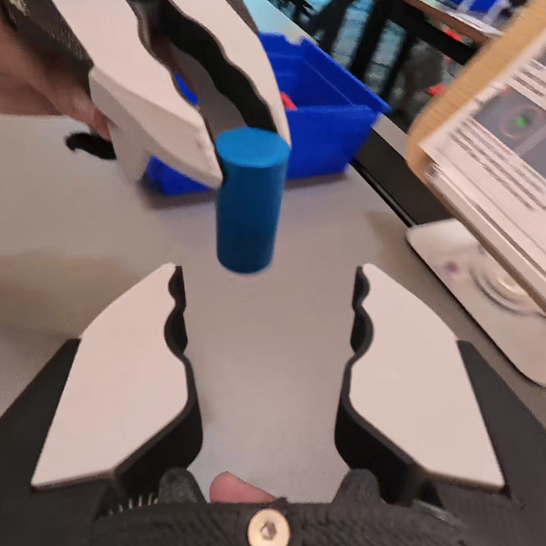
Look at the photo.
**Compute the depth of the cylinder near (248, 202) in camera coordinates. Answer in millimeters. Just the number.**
143

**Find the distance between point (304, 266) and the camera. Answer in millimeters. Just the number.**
379

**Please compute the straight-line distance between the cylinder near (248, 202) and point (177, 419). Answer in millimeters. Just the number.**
94

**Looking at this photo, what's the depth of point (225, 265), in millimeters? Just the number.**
173

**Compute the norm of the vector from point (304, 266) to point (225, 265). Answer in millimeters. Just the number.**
215

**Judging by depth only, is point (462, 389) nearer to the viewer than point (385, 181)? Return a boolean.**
true

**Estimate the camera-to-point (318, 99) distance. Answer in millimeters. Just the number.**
541

